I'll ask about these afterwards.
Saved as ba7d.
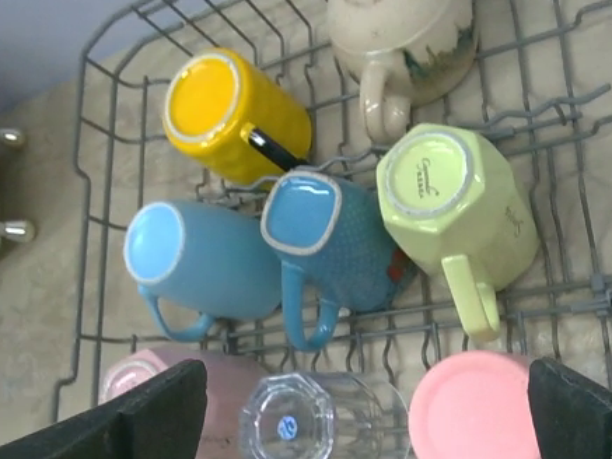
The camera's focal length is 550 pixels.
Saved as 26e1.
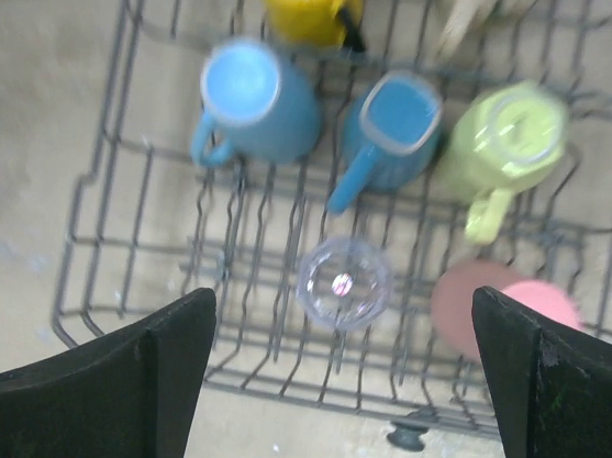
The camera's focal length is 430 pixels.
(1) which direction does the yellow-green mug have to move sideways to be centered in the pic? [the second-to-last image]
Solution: Left.
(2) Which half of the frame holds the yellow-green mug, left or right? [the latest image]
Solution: Right.
